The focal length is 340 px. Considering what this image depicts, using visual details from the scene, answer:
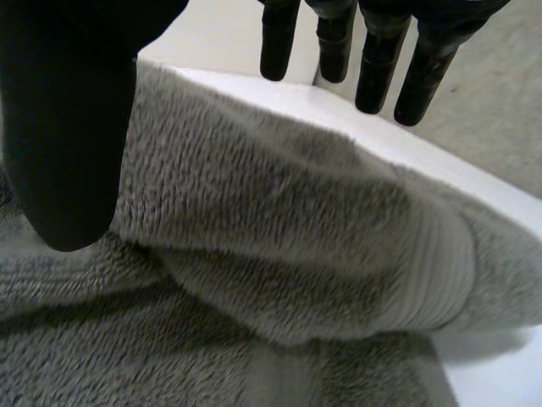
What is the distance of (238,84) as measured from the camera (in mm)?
651

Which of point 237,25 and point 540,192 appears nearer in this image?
point 540,192

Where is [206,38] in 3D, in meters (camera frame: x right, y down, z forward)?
(-0.123, -0.322, 0.660)

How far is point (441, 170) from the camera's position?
0.49 m

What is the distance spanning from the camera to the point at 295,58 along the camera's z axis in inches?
31.48

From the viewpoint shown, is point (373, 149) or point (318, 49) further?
point (318, 49)

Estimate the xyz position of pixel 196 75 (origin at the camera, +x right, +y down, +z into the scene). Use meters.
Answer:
(-0.137, -0.237, 0.632)

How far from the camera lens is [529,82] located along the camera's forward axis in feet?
1.62

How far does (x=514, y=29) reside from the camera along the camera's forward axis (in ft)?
1.66

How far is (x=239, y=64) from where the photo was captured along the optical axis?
728mm

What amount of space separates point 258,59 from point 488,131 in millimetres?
478

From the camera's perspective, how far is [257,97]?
1.944ft

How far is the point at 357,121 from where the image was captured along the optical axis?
63.1cm

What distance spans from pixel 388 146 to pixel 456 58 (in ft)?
0.71

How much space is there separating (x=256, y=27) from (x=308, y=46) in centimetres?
15.6

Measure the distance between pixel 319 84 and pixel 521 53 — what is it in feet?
1.44
